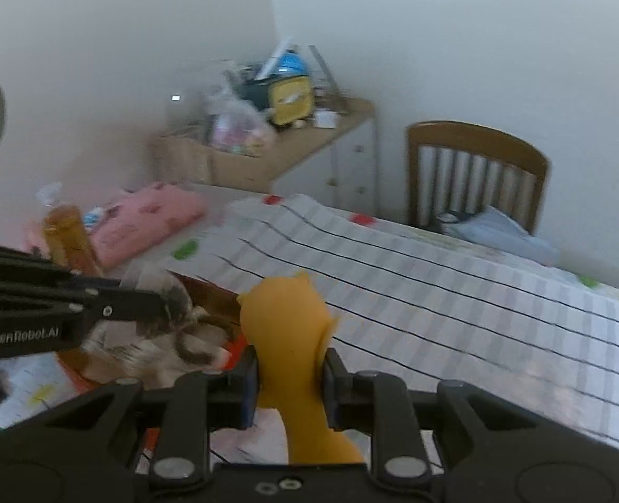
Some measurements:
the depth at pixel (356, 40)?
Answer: It's about 1113 millimetres away.
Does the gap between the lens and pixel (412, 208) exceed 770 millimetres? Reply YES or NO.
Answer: YES
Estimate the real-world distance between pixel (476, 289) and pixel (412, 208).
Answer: Looks like 806 millimetres.
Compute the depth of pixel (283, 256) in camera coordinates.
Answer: 589 millimetres.
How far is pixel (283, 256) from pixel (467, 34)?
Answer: Around 870 millimetres.
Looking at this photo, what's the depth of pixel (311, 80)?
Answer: Roughly 1167 millimetres.
